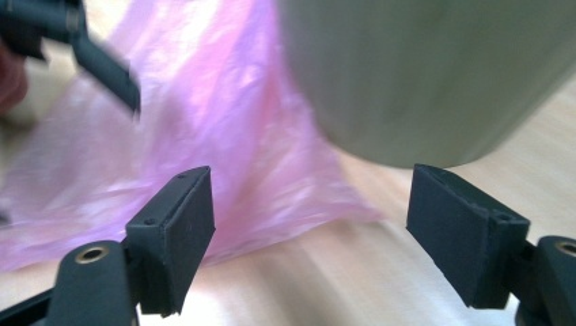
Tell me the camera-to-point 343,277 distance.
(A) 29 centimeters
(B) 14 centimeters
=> (B) 14 centimeters
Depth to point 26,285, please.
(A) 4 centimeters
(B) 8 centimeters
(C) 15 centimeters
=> (C) 15 centimeters
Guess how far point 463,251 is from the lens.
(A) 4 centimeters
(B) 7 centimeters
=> (B) 7 centimeters
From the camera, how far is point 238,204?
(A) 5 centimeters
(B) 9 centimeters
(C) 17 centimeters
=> (C) 17 centimeters
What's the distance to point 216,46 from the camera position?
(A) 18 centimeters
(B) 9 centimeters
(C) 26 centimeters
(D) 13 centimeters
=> (C) 26 centimeters
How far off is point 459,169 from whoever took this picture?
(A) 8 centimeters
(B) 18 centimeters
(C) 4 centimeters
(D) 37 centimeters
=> (B) 18 centimeters
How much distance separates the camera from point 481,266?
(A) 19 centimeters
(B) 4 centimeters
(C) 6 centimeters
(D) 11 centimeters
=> (C) 6 centimeters
